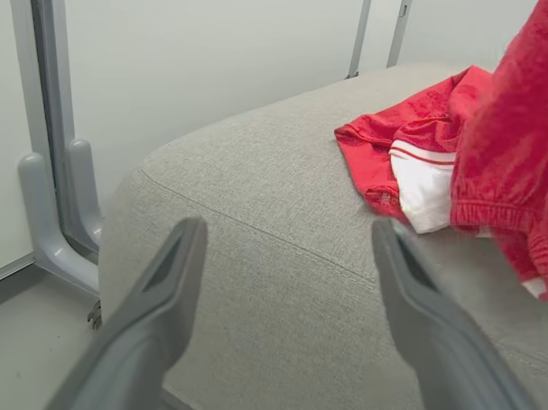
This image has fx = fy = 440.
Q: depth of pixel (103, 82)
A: From where the picture was taken, pixel (103, 82) is about 28.2 in away.
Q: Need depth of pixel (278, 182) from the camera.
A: In camera coordinates, pixel (278, 182) has a depth of 15.8 in.
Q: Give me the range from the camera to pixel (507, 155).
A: Pixel (507, 155) appears at a camera distance of 11.0 in.
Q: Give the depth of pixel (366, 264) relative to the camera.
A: The distance between the lens and pixel (366, 264) is 12.9 in.
